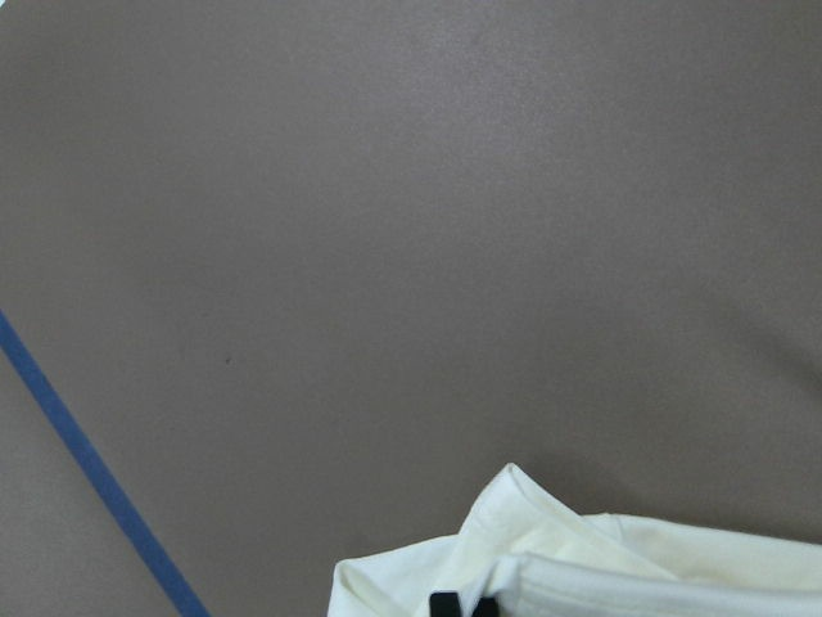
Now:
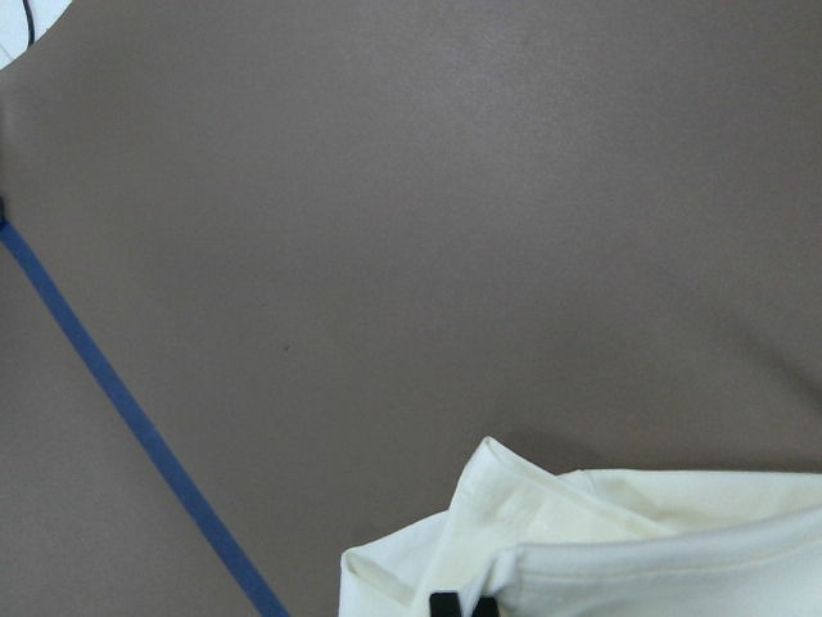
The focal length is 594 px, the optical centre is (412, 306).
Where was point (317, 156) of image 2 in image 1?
[258, 156]
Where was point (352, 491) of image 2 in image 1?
[295, 509]
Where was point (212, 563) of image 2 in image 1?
[151, 586]
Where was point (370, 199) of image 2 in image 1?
[313, 201]
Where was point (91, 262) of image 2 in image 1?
[26, 269]
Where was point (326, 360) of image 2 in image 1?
[268, 371]
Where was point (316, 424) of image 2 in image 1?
[258, 439]
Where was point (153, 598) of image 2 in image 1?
out of view
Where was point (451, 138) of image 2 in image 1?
[396, 136]
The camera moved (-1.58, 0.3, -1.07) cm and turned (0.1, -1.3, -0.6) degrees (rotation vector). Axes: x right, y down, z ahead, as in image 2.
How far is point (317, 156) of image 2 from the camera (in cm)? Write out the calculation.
In image 1: (258, 156)
Lens distortion: small
Without the rotation = (258, 156) rotated by (-0.1, 1.3, 0.6) degrees = (274, 156)
Parallax in x = 274 - 317 = -43 px
Pixels from centre = 274 - 412 = -138 px
Depth = (focal length · move right - pixels from centre · move ahead) / parallax = (594 · (-1.58) - (-138) · (-1.07)) / (-43) = (-938.52 - 147.66) / (-43) = -1086.18 / (-43) = 25.3 cm
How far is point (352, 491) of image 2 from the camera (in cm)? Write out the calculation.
In image 1: (295, 509)
Lens distortion: small
Without the rotation = (295, 509) rotated by (-0.1, 1.3, 0.6) degrees = (307, 508)
Parallax in x = 307 - 352 = -45 px
Pixels from centre = 307 - 412 = -105 px
Depth = (focal length · move right - pixels from centre · move ahead) / parallax = (594 · (-1.58) - (-105) · (-1.07)) / (-45) = (-938.52 - 112.35) / (-45) = -1050.87 / (-45) = 23.4 cm
